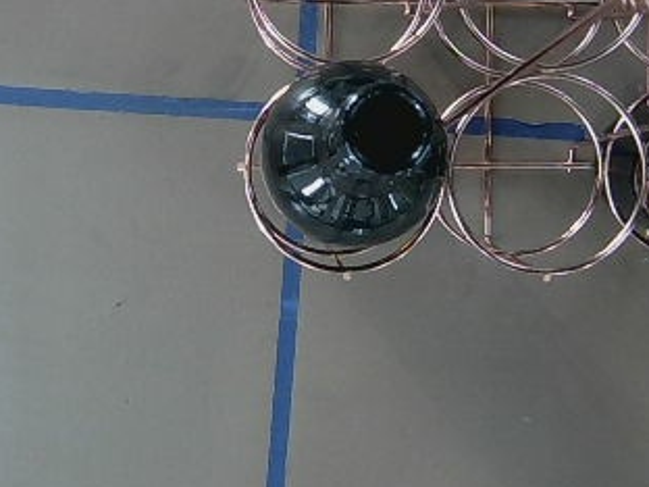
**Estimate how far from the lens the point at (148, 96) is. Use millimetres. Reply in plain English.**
Measured from the camera, the point at (148, 96) is 510 mm away.

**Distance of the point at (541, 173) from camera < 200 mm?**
no

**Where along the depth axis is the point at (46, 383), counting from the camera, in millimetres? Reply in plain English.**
Along the camera's viewing axis, the point at (46, 383) is 526 mm out.

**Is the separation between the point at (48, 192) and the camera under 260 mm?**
no

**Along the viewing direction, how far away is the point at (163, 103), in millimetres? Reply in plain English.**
The point at (163, 103) is at a depth of 511 mm.

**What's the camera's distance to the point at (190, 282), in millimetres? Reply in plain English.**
The point at (190, 282) has a depth from the camera of 523 mm.

